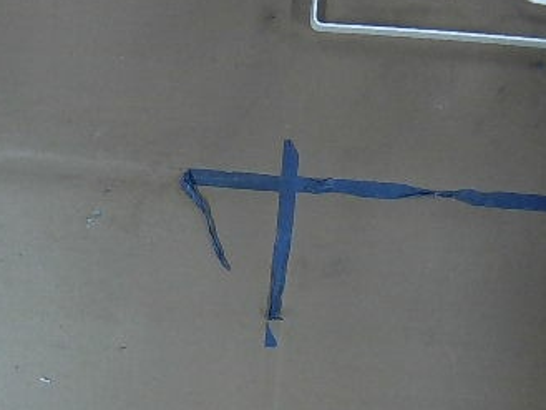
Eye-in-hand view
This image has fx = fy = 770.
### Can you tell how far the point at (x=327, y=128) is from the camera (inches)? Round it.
The point at (x=327, y=128) sits about 19 in away.

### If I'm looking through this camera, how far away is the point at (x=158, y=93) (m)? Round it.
0.47 m, roughly.

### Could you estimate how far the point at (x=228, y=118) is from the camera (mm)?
I'd say 478 mm.

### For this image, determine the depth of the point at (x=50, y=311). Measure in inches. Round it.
18 in.

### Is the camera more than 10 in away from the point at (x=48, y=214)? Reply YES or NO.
YES

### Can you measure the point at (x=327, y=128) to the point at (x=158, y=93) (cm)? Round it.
About 11 cm.

